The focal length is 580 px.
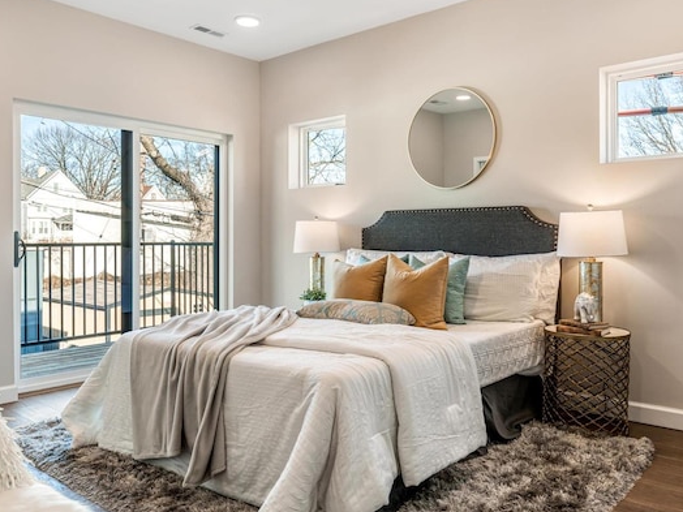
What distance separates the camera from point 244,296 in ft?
17.8

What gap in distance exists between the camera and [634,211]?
10.8 ft

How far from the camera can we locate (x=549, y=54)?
143 inches

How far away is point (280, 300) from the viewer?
5390 millimetres

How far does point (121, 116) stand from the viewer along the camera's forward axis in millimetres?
4514

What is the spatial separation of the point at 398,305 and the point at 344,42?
255 cm

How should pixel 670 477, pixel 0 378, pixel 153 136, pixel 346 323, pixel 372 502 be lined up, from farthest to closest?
pixel 153 136 > pixel 0 378 > pixel 346 323 > pixel 670 477 > pixel 372 502

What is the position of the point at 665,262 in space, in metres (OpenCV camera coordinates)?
(1.82, 0.04, 3.20)

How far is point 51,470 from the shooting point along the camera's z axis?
2.70 m

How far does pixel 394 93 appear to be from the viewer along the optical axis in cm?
446

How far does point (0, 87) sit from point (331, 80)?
2.41 m

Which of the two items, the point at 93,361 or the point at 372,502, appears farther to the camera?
the point at 93,361

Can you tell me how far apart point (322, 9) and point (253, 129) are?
1.57 meters

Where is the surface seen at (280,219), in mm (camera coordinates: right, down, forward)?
(-557, -338, 5379)

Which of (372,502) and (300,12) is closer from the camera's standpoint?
(372,502)

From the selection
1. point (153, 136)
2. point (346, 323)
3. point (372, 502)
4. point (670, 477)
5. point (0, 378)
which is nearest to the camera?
point (372, 502)

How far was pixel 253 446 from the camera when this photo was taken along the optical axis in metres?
2.29

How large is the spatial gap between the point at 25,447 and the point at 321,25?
3.45 m

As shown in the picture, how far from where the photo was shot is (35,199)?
13.8 feet

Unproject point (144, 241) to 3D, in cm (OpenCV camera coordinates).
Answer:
(-160, -12, 477)

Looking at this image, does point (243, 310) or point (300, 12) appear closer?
point (243, 310)

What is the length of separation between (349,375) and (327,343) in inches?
16.4

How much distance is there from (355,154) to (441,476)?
9.46ft
